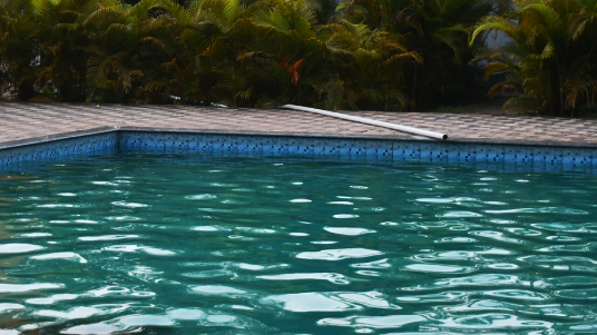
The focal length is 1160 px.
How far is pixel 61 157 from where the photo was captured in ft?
37.9

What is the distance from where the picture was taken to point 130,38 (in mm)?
15795

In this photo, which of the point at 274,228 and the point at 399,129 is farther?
the point at 399,129

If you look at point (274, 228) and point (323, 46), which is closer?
point (274, 228)

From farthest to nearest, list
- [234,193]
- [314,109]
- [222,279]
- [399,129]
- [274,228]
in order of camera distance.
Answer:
1. [314,109]
2. [399,129]
3. [234,193]
4. [274,228]
5. [222,279]

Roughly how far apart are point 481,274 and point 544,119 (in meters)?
8.05

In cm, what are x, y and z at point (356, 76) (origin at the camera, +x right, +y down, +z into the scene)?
(76, -120, 1532)

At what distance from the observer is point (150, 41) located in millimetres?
15939

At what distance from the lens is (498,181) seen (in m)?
10.3

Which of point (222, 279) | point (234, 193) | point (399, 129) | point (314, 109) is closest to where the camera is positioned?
point (222, 279)

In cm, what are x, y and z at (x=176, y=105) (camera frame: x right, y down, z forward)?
(-171, -87, 1616)

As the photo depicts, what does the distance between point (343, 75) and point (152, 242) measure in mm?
8388

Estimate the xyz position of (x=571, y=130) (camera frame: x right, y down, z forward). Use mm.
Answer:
(2942, -400, 12756)

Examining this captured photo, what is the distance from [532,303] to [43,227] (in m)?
3.47

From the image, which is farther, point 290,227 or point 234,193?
point 234,193

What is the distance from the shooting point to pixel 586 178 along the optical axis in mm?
10550

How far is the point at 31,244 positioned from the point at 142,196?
209cm

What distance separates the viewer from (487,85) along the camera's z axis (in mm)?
17022

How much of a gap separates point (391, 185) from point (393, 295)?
405 cm

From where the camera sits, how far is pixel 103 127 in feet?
41.0

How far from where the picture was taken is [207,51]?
15.6 meters

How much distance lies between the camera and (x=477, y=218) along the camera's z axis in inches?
331

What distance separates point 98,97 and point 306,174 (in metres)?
6.30
